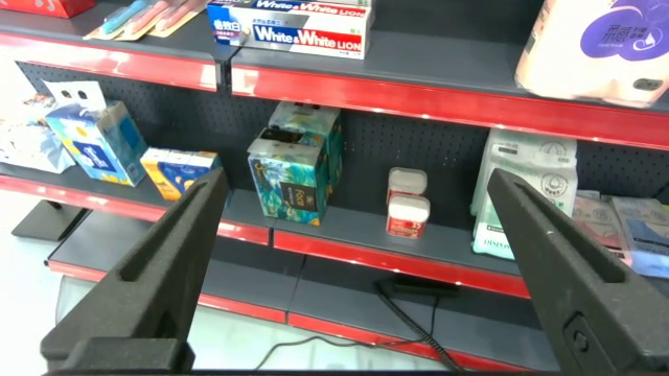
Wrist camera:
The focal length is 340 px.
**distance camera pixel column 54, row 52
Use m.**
0.505 metres

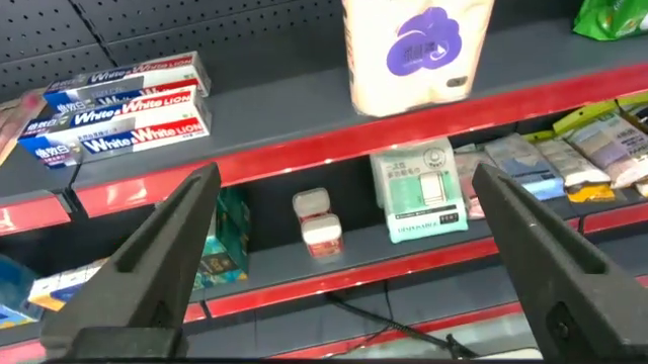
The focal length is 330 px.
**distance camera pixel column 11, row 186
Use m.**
0.416 metres

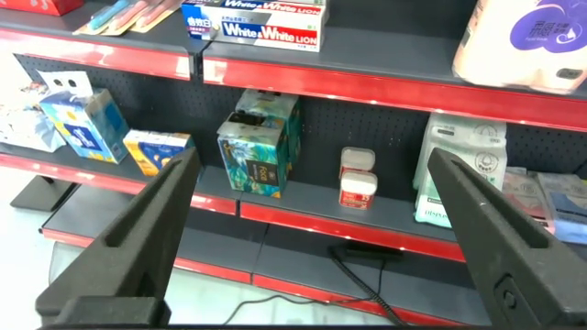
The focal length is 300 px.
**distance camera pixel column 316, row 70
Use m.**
0.430 metres

